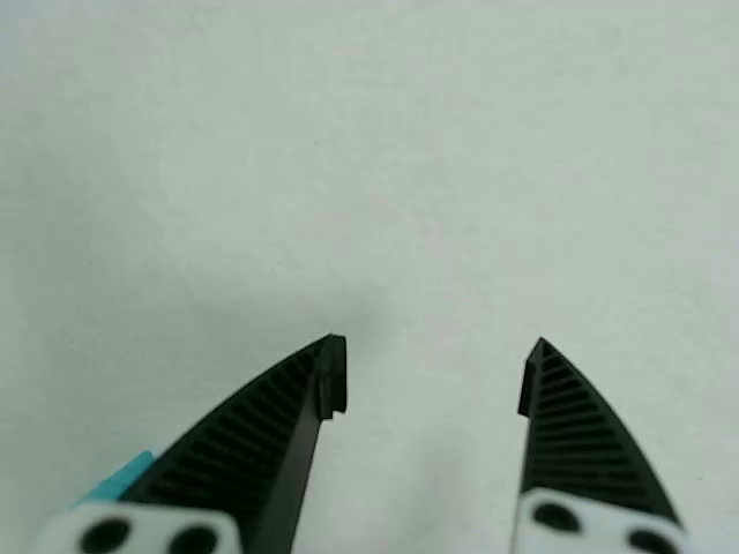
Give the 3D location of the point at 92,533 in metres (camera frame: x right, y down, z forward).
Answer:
(-0.038, 0.036, 0.072)

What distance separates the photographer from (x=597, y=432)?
0.095 metres

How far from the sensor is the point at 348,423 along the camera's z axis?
0.190 metres

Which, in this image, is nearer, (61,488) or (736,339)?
(736,339)

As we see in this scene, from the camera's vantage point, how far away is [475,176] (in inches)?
6.93

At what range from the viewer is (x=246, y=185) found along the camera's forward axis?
18.8 centimetres

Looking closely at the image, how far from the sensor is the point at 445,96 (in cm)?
17.5

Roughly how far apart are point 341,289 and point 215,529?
11.8 centimetres

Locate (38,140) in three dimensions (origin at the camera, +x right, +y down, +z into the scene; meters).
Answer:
(-0.126, -0.052, 0.199)

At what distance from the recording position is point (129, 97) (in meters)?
0.192

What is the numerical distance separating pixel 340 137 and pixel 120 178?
0.278 ft

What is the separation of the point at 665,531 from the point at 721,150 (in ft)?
0.448

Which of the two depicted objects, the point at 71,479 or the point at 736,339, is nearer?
the point at 736,339

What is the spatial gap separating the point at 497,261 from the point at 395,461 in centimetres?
8.0

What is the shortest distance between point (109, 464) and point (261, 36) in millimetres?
172

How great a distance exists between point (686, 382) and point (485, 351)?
6.5 centimetres

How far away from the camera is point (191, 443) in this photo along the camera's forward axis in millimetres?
91

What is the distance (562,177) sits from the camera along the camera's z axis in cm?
17.2

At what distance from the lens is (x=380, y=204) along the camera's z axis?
0.596 feet

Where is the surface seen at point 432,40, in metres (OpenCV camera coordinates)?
(0.021, -0.078, 0.174)
